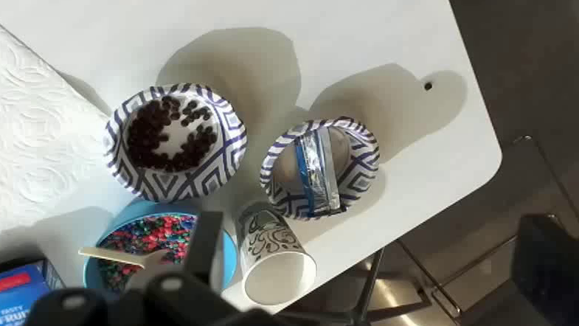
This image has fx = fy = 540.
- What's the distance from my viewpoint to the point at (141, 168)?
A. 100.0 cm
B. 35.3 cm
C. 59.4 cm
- C.
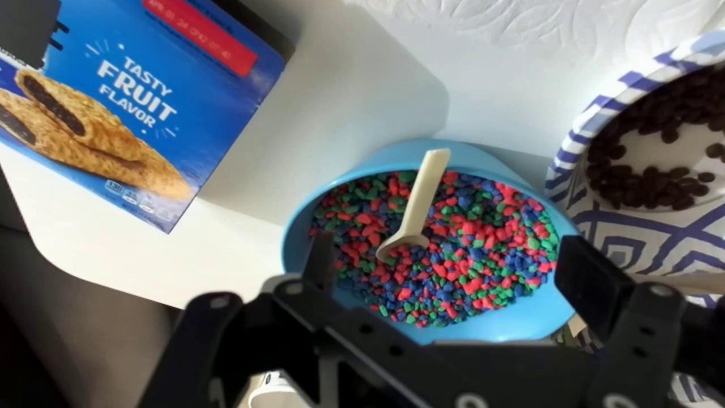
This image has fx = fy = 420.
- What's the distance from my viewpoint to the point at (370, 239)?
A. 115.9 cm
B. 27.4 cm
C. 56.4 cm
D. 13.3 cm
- B.
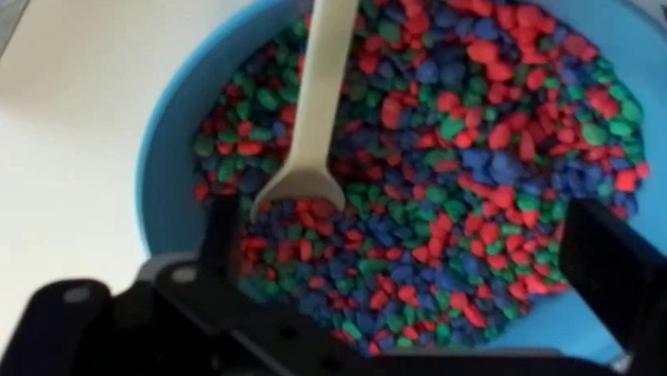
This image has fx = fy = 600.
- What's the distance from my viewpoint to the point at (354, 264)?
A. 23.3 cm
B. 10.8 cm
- A.
